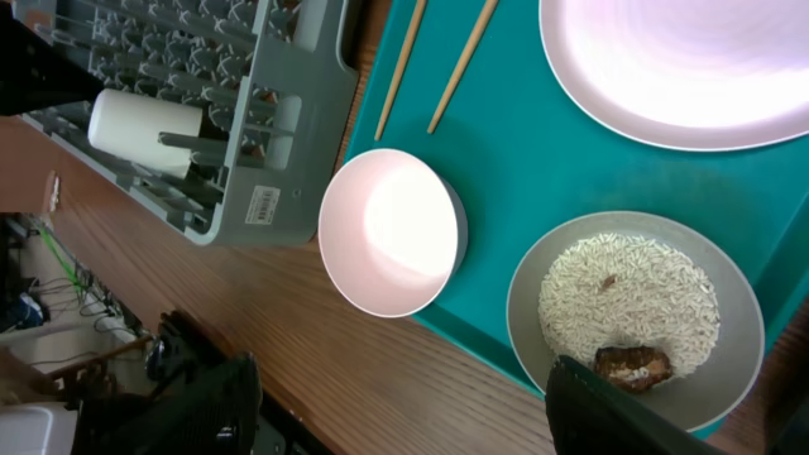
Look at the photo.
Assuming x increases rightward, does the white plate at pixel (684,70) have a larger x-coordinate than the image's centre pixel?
yes
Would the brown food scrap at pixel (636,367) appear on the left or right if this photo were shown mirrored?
left
